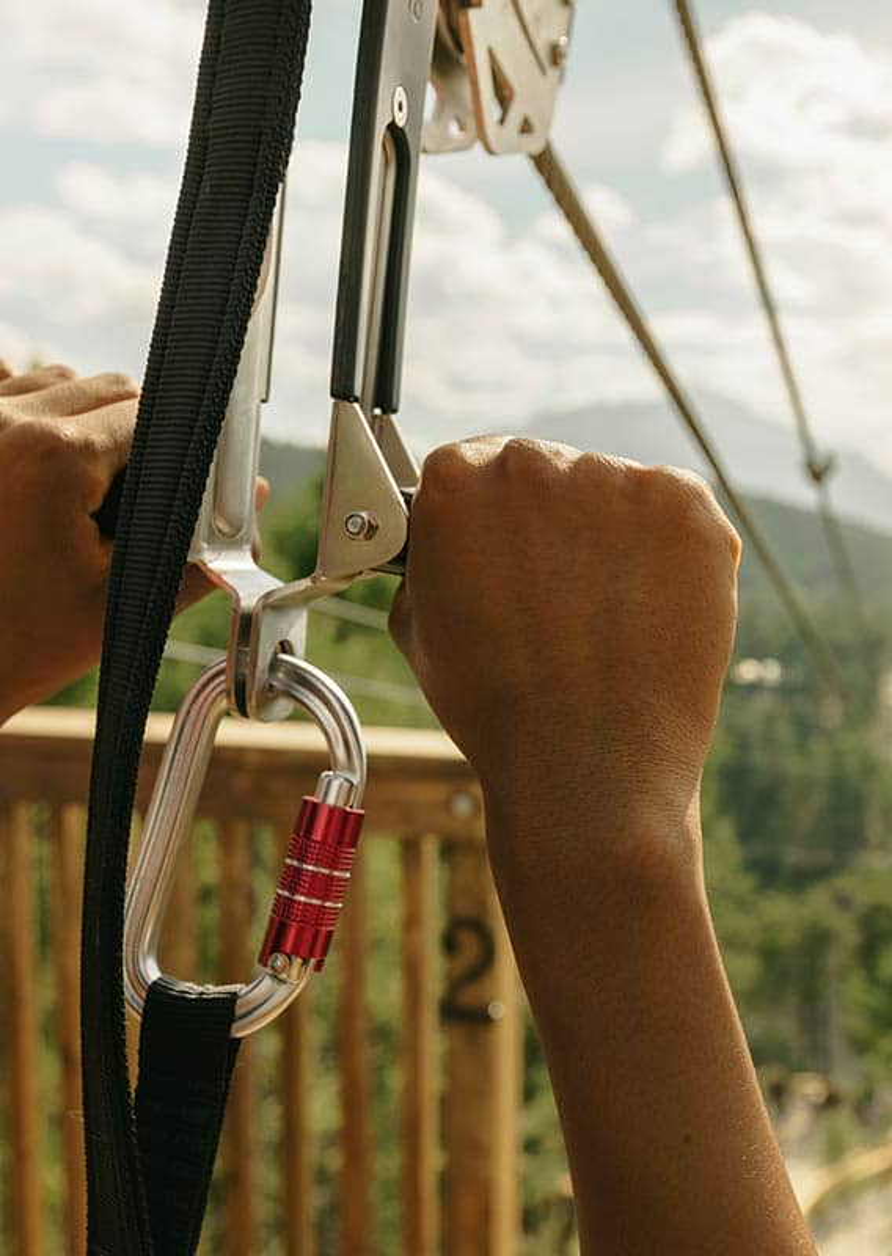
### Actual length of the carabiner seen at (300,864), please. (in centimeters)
10.7

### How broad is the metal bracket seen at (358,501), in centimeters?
2.3

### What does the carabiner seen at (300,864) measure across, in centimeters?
5.8

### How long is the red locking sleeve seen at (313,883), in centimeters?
4.2

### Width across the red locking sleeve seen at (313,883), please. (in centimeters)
1.8

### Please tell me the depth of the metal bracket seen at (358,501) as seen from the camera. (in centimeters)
64.6

